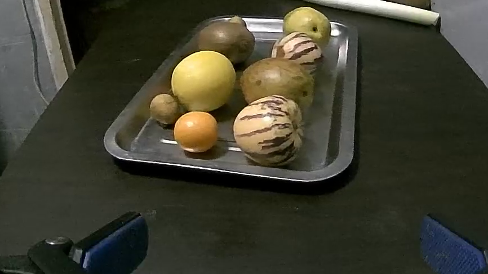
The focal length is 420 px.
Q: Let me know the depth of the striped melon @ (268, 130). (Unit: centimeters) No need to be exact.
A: about 30 cm
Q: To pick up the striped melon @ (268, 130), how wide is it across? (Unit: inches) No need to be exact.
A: about 2 in
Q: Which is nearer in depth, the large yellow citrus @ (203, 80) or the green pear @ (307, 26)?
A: the large yellow citrus
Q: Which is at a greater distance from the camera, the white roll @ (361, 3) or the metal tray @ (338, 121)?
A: the white roll
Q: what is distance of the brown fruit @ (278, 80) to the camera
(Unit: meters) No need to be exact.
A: about 0.35 m
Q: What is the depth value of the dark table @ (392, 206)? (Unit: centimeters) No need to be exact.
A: about 29 cm
